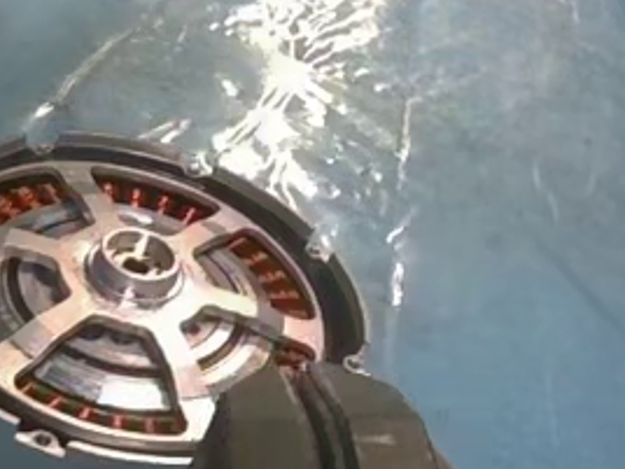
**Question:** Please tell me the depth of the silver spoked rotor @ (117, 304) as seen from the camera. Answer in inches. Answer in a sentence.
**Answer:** The silver spoked rotor @ (117, 304) lies at roughly 6.3 in from the camera.

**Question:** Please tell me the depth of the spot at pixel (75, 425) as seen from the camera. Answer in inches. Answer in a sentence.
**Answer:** The spot at pixel (75, 425) lies at roughly 5.3 in from the camera.

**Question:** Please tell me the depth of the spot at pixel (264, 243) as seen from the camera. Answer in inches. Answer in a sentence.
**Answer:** The spot at pixel (264, 243) lies at roughly 7.5 in from the camera.

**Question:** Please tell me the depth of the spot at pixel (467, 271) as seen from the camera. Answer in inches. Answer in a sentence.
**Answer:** The spot at pixel (467, 271) lies at roughly 10.3 in from the camera.

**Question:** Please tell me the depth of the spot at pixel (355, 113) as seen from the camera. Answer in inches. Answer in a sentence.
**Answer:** The spot at pixel (355, 113) lies at roughly 12.6 in from the camera.

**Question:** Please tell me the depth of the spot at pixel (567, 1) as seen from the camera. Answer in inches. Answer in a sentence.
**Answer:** The spot at pixel (567, 1) lies at roughly 19.7 in from the camera.

